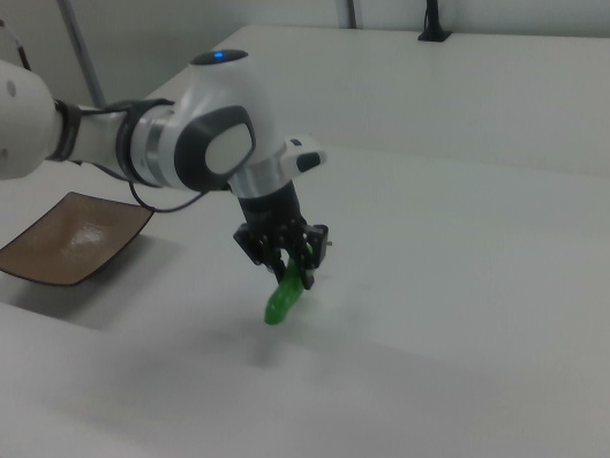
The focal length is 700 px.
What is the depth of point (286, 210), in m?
0.899
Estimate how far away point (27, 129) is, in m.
0.583
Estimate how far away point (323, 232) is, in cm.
92.4
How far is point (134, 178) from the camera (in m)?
0.812
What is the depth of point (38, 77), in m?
0.616
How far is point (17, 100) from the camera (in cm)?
57.5
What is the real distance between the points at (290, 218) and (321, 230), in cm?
4.7
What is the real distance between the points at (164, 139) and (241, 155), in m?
0.088
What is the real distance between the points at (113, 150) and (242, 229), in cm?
23.5
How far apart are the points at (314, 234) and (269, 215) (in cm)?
7.1
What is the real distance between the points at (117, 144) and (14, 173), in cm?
20.1
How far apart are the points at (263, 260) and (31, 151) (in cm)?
43.9
